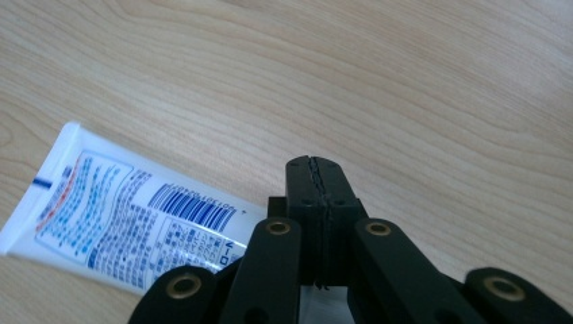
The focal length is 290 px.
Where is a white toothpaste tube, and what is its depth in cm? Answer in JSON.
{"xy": [116, 219], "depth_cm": 12.5}
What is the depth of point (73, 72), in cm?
16.0
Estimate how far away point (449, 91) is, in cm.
15.9
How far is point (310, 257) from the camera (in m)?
0.08
